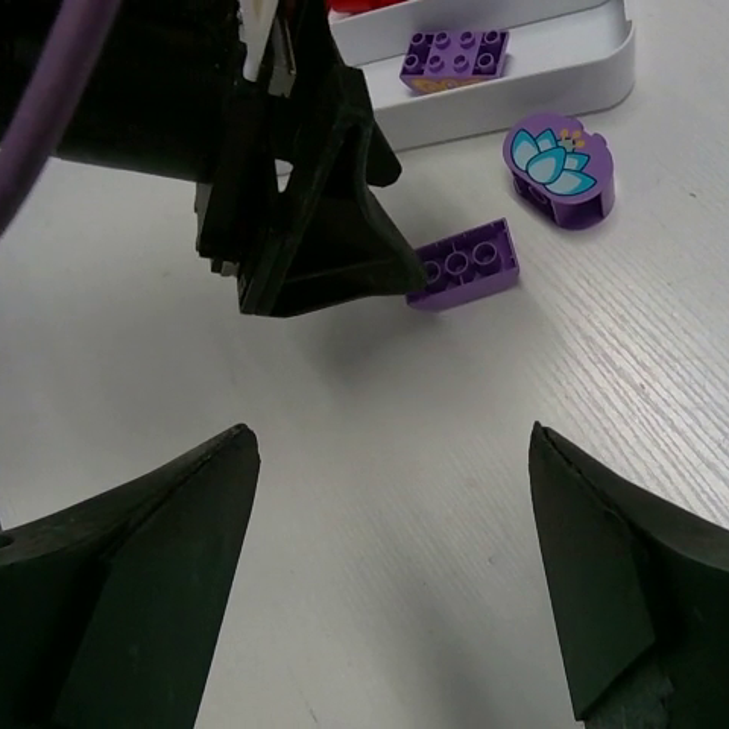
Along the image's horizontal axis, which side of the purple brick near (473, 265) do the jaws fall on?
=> left
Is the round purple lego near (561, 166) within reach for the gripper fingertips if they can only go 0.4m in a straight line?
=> yes
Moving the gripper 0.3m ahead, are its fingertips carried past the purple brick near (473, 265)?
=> yes
